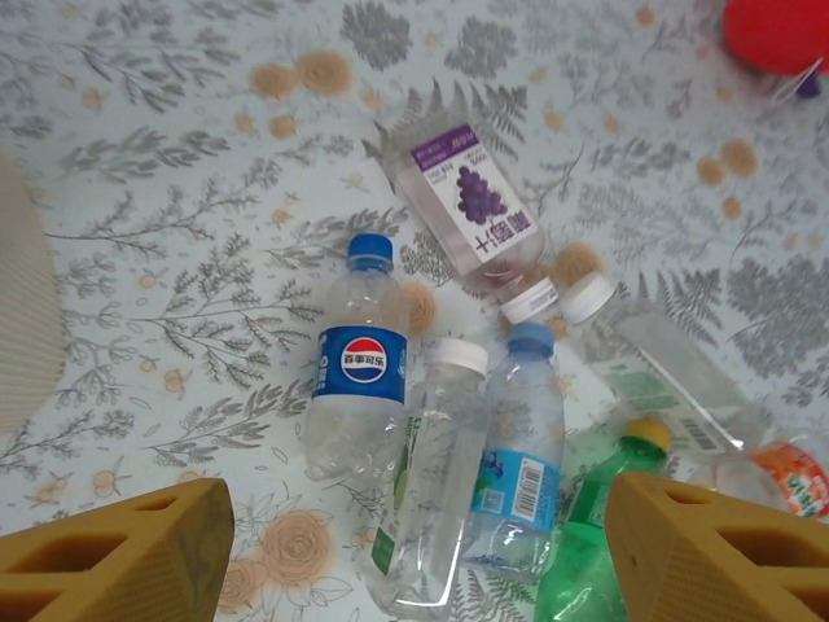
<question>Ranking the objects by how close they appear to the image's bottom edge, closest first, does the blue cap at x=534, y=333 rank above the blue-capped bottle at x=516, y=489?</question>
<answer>no</answer>
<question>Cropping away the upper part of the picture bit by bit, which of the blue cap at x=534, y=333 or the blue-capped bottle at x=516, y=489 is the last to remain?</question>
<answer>the blue-capped bottle</answer>
